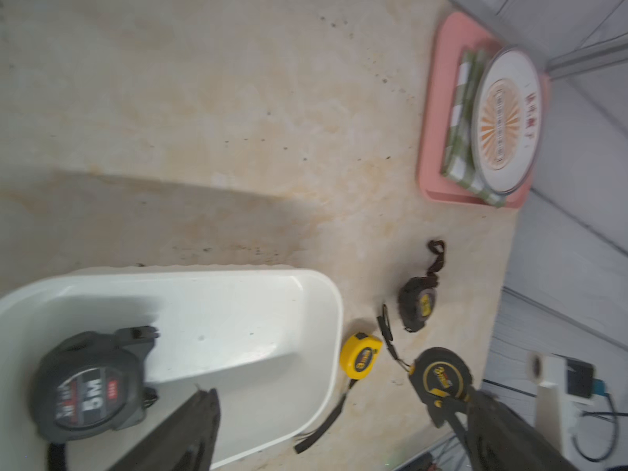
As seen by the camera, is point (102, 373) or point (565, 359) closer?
point (102, 373)

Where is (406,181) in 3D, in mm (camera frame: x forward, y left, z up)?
(360, -129, 68)

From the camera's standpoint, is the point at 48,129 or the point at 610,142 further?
the point at 610,142

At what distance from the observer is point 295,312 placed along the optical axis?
312 mm

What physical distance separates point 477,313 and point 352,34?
0.506 metres

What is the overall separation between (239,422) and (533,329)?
1.901ft

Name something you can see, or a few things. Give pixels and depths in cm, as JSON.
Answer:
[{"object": "yellow label", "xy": [427, 305], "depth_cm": 37.4}, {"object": "black-and-yellow tape measure", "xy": [441, 377], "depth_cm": 27.5}, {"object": "black tape measure", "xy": [88, 387], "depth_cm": 19.4}]

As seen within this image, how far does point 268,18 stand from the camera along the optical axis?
250 millimetres

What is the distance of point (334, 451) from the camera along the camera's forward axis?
386 mm

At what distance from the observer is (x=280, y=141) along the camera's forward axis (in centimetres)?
27.2

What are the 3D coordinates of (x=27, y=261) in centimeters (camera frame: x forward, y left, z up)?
(20.3, 20.4, -1.8)

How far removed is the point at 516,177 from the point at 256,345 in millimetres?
466

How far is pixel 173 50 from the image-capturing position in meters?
0.222

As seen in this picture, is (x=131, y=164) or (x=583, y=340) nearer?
(x=131, y=164)

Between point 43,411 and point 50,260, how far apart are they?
0.316ft

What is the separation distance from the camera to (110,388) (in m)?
0.201

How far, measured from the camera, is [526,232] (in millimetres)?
509

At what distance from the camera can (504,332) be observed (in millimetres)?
544
